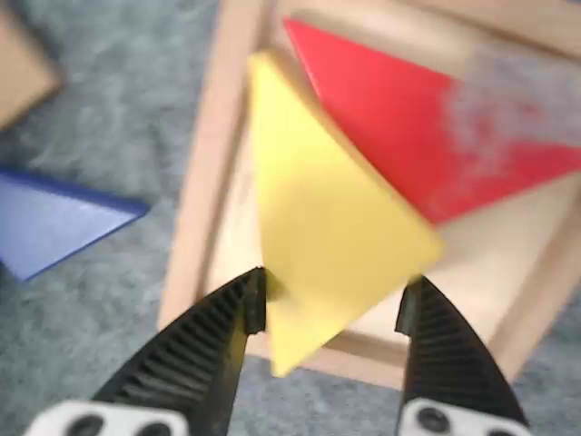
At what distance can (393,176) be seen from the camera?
0.11 m

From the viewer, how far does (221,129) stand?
0.360ft

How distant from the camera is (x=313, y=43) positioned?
0.10m

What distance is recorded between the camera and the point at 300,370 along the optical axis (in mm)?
153

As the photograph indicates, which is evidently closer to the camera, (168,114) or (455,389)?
(455,389)

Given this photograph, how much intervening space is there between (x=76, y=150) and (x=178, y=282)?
50 mm

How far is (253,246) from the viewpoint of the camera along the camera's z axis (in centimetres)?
13.1

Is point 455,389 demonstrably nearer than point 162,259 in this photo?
Yes

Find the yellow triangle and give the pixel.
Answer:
[327, 209]

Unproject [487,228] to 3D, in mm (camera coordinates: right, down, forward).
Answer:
(60, 3, 130)

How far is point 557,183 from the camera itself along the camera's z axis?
12.4 centimetres

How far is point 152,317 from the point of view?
0.15 meters

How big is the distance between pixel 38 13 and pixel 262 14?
0.208ft

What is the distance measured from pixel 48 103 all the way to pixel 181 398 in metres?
0.09

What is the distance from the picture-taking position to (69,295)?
5.67 inches

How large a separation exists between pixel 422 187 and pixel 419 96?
25 millimetres

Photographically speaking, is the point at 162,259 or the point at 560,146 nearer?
the point at 560,146

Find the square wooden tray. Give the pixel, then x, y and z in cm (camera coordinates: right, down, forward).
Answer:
(210, 182), at (-2.5, -1.0, 11.5)

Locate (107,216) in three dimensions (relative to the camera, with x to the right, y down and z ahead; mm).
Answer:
(-58, -1, 125)

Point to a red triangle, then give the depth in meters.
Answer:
[399, 136], 0.110 meters
